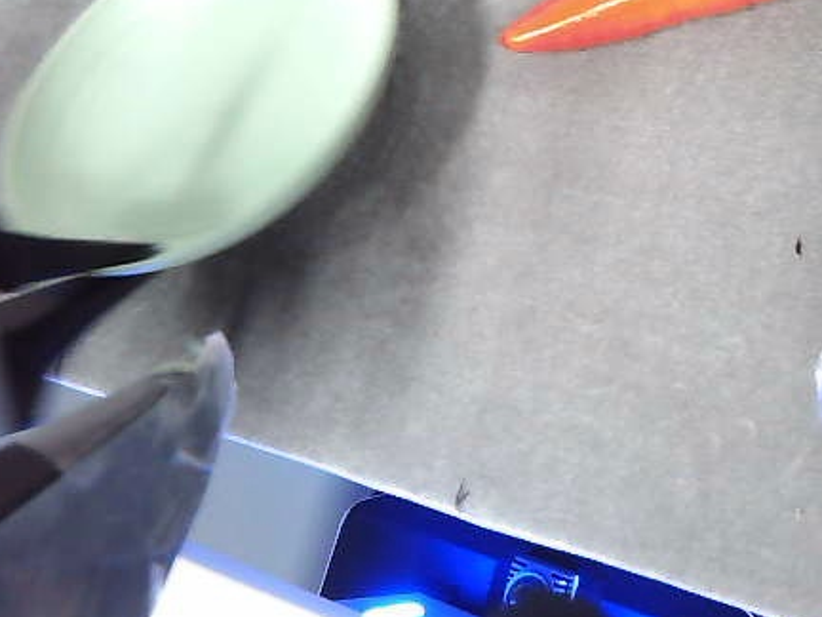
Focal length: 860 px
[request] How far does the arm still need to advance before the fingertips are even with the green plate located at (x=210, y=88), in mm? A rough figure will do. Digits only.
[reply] 285
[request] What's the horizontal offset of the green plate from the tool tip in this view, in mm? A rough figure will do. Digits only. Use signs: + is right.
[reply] -152
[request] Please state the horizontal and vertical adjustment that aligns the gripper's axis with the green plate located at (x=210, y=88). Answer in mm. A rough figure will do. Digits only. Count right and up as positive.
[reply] [-152, -25]
